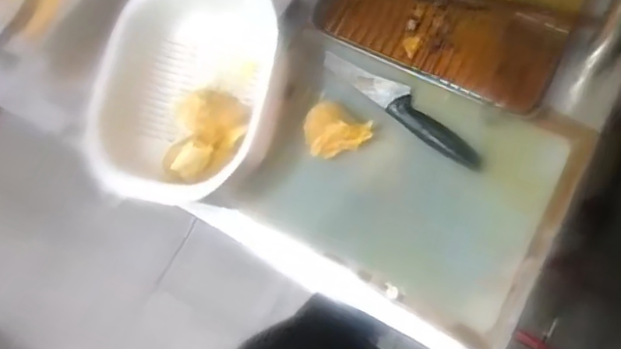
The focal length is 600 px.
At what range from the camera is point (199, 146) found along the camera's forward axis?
670 mm

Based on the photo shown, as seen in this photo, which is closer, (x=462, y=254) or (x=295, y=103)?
(x=462, y=254)

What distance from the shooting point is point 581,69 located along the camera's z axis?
0.637m

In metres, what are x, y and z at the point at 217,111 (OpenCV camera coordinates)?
(-0.099, -0.071, 0.681)

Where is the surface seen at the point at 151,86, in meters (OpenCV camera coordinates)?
(-0.173, -0.100, 0.696)

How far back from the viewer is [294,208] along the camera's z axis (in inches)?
26.89

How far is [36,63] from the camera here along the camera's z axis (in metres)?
0.728

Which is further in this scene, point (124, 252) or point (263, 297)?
point (124, 252)

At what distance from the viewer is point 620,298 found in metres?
1.109

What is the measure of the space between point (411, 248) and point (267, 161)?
7.44 inches

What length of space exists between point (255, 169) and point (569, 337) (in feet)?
2.613

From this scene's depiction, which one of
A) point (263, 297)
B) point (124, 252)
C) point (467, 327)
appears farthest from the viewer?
point (124, 252)

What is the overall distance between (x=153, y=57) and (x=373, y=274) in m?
0.339

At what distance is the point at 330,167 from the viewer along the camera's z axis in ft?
2.258

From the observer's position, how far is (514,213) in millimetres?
638

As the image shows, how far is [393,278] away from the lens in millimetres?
662

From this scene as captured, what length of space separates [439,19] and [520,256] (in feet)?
0.962

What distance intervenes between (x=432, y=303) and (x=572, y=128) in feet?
0.798

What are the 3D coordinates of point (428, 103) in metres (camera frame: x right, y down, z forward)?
(0.137, -0.082, 0.677)

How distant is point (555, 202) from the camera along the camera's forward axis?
62.8 centimetres

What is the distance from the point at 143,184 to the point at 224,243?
40.95 inches

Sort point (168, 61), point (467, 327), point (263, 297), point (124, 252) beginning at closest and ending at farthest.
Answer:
point (467, 327)
point (168, 61)
point (263, 297)
point (124, 252)

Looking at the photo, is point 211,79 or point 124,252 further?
point 124,252
